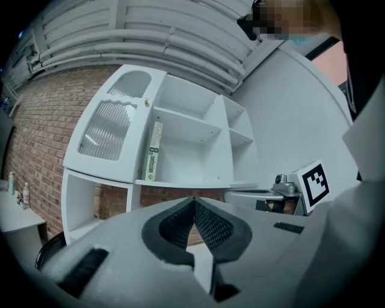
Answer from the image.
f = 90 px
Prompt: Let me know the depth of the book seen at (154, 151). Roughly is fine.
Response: 33 centimeters

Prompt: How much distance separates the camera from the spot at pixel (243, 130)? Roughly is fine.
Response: 68 centimeters

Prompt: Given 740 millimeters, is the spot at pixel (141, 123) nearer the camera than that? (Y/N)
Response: Y

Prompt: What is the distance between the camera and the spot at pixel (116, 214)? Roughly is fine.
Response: 39 centimeters

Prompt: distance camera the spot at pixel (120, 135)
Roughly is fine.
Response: 27 centimeters

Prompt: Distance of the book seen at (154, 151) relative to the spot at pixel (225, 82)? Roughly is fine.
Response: 134 centimeters

